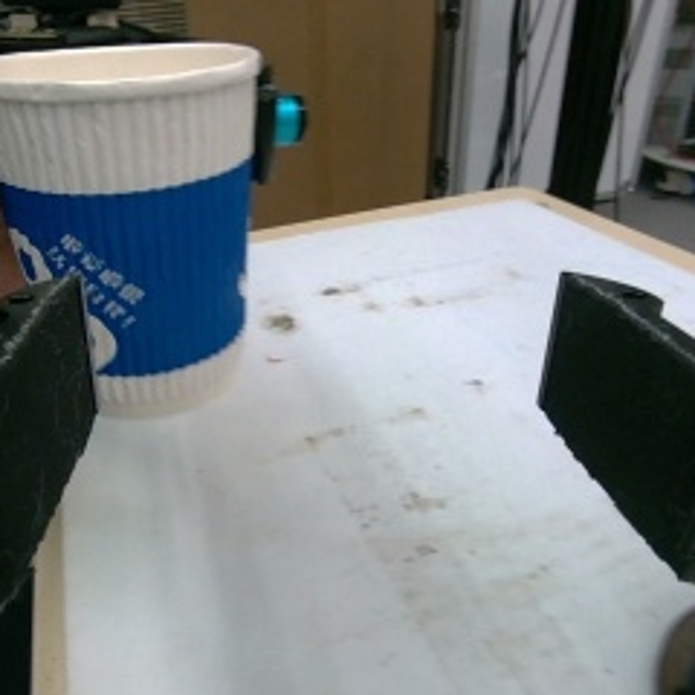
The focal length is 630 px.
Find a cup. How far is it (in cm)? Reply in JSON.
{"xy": [117, 123], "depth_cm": 13.1}
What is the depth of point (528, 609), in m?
0.259
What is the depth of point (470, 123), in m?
2.034
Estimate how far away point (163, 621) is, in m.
0.268
